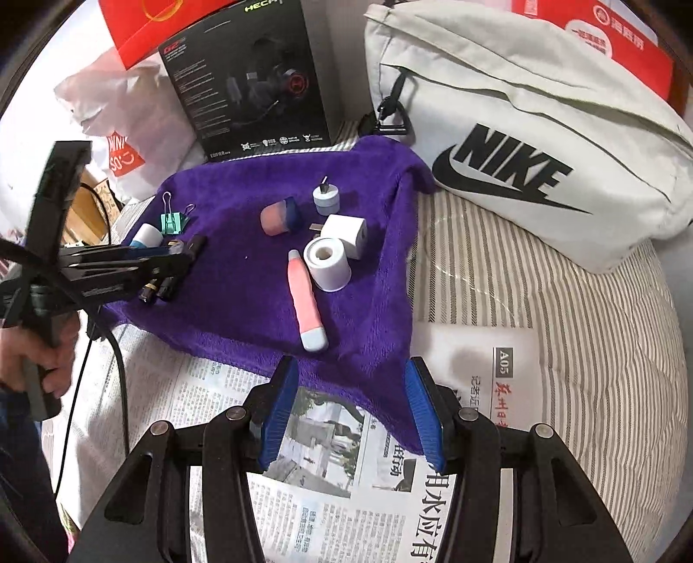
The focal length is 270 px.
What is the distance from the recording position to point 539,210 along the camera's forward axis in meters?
0.171

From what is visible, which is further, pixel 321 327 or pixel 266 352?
pixel 321 327

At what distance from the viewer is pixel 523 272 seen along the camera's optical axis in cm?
19.1

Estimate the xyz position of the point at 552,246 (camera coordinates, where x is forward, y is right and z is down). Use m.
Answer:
(0.193, 0.185, -0.044)

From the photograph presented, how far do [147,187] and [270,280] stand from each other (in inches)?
13.50

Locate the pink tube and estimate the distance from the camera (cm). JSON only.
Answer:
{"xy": [306, 299], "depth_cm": 18.5}

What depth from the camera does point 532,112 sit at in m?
0.127

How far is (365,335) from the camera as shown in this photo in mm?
149

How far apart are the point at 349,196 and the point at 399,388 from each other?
0.186 meters

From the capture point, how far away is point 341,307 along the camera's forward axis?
191mm

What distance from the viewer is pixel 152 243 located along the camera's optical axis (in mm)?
244

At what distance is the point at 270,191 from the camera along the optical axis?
0.273 m

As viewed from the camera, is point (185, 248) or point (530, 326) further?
point (185, 248)

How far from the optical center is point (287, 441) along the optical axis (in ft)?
0.502

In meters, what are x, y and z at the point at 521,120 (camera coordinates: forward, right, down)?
(0.134, 0.124, -0.128)

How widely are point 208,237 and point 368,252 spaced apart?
176mm

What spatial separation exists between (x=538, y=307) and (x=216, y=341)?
23.6 centimetres

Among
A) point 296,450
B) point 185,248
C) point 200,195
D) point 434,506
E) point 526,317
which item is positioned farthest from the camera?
point 200,195
